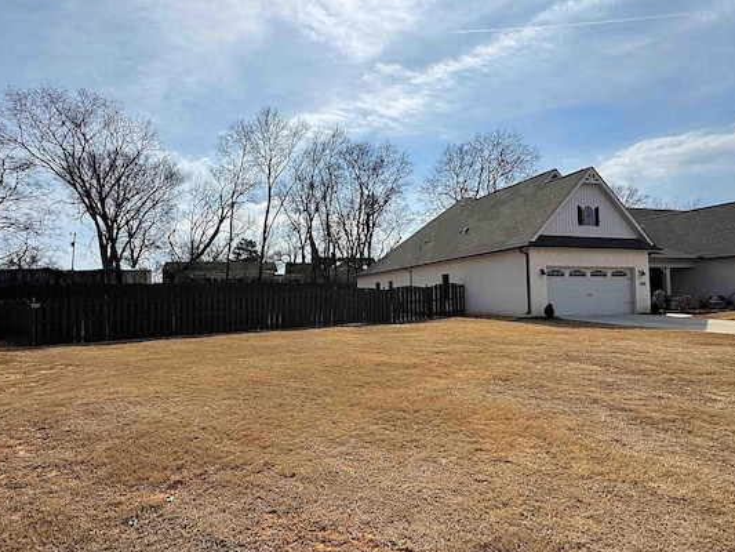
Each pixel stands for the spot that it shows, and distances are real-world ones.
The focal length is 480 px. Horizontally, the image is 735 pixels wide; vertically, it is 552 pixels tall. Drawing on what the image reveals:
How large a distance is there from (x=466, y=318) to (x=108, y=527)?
1743 centimetres

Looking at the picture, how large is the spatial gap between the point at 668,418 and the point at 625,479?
191 cm

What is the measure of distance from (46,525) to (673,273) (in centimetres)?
2995

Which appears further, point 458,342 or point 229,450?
point 458,342

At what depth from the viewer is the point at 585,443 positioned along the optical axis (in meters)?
4.13

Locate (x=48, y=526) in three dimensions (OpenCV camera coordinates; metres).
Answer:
(-1.90, 1.49, 2.80)

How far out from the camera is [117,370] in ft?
27.1

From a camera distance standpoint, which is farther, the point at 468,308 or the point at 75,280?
the point at 75,280

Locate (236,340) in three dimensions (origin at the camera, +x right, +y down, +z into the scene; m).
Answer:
(-3.67, 1.80, 13.29)

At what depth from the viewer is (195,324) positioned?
1594 centimetres

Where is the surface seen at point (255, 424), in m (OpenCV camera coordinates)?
(-1.12, 1.48, 4.75)

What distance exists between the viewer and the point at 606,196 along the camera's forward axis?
1967 centimetres

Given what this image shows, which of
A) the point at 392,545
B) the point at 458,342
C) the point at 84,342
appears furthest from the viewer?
the point at 84,342

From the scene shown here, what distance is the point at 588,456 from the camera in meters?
3.83

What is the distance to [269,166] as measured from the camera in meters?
32.8

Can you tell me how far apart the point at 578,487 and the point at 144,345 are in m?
12.0

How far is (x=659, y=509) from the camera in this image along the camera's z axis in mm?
2942

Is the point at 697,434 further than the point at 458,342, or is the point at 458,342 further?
the point at 458,342

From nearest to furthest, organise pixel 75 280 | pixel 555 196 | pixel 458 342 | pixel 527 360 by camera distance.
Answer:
1. pixel 527 360
2. pixel 458 342
3. pixel 555 196
4. pixel 75 280

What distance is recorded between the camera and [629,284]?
1993 cm

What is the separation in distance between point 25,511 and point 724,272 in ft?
93.7

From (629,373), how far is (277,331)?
11.1 meters

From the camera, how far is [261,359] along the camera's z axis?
924 centimetres
